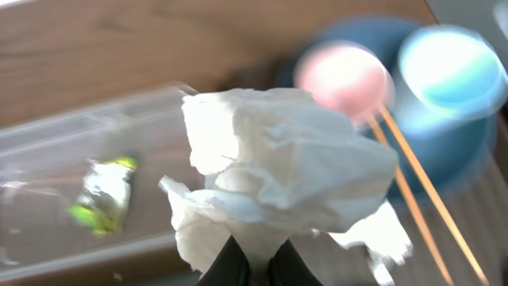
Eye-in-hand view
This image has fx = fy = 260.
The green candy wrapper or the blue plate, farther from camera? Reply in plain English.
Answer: Between the green candy wrapper and the blue plate, the more distant from the lens is the green candy wrapper.
